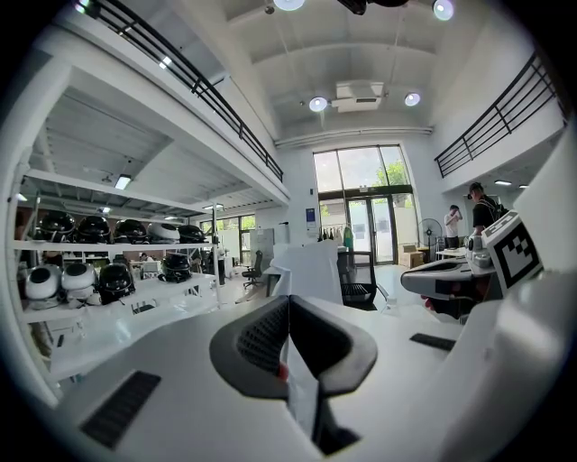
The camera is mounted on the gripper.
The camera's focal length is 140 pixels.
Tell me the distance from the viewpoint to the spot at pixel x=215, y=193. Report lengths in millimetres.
About 4222mm.
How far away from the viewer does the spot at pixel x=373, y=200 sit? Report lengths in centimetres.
About 564.2cm.
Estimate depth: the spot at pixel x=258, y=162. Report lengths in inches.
About 127.7in.
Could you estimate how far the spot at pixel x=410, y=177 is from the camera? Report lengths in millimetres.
About 5015mm.
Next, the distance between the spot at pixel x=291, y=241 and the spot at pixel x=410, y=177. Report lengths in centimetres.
About 649.0cm.
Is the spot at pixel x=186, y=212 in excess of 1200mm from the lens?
Yes.
